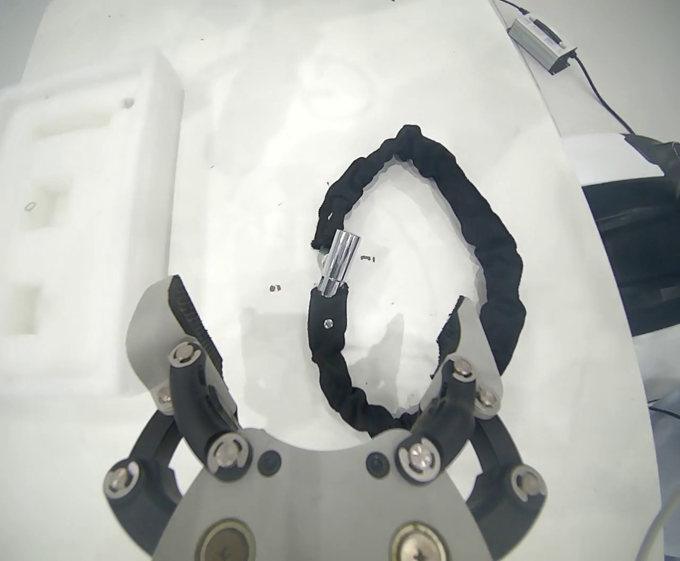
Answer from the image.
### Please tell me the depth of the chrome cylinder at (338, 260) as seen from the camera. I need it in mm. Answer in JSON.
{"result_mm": 181}

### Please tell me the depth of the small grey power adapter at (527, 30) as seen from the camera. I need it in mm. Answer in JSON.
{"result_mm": 934}

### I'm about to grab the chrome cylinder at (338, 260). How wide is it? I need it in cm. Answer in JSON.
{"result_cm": 1.8}

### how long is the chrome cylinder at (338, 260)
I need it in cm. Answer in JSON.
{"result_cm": 4.8}

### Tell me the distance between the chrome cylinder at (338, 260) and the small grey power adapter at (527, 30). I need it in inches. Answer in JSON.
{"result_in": 60.6}

